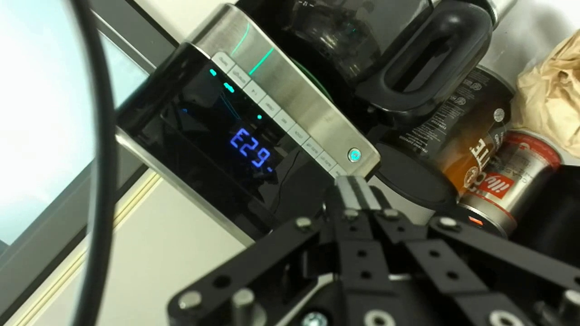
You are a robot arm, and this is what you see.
Question: Between the round button at [355, 155] and point [182, 165], what's the distance?
[A] 0.07 m [B] 0.66 m [C] 0.14 m [D] 0.31 m
Answer: [C] 0.14 m

Question: In three-dimensional space, how far apart are point [418, 166] and point [404, 291]?
[A] 0.18 m [B] 0.37 m
Answer: [B] 0.37 m

Question: How far is the round button at [355, 155] from where the picture was taken?
[A] 0.54 m [B] 1.02 m [C] 0.29 m
Answer: [C] 0.29 m

Question: Verify: point [342, 167] has smaller depth from the camera than point [404, 291].
[A] Yes [B] No
Answer: [B] No

Question: Taking point [182, 165] as the closer one, how much farther is point [418, 166]?
[A] 0.37 m [B] 0.19 m
Answer: [B] 0.19 m

Question: Depth estimate for point [392, 98], please.
[A] 0.29 m [B] 0.16 m
Answer: [A] 0.29 m

Question: What is the distance between the camera and point [371, 50]?
[A] 0.06 m [B] 0.18 m [C] 0.10 m [D] 0.32 m
Answer: [D] 0.32 m

